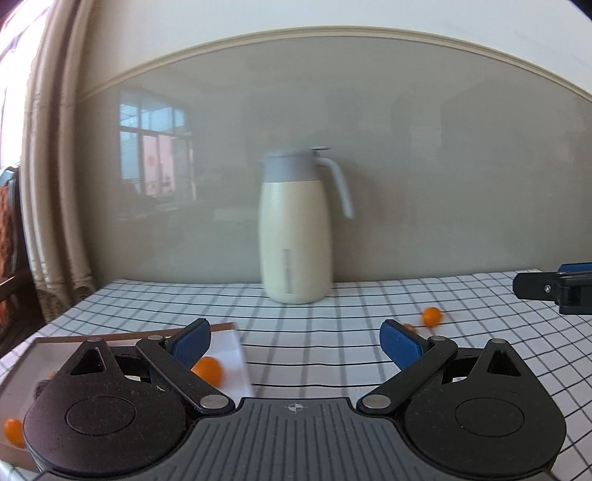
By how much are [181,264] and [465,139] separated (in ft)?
2.380

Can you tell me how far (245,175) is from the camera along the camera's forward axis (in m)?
0.562

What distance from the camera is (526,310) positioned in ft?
1.238

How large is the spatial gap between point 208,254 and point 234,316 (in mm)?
208

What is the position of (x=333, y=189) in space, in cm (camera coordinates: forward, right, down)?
(54.3, 7.4, -13.3)

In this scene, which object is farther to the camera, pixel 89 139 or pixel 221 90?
pixel 89 139

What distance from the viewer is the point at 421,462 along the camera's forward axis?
3.9 centimetres

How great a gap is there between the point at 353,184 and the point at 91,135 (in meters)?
0.714

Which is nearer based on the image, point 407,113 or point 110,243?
point 407,113

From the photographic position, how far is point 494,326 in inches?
13.98

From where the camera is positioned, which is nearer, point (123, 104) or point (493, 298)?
point (493, 298)

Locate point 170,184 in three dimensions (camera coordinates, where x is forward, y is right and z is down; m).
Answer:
(0.580, -0.291, -0.165)

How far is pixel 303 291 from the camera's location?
488mm

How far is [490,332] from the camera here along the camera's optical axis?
1.126 feet

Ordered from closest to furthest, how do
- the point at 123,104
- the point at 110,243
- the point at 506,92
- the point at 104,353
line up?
the point at 104,353
the point at 506,92
the point at 123,104
the point at 110,243

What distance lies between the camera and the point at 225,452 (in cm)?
4.4

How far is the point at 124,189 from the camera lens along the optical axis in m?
0.592

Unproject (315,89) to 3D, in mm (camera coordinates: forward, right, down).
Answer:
(501, 39, -344)

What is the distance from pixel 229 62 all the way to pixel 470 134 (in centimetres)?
56.5

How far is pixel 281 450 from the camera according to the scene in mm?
45

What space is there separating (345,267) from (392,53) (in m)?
0.495

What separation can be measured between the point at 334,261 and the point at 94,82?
2.784 ft

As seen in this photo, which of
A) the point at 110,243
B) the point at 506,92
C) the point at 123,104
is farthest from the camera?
the point at 110,243
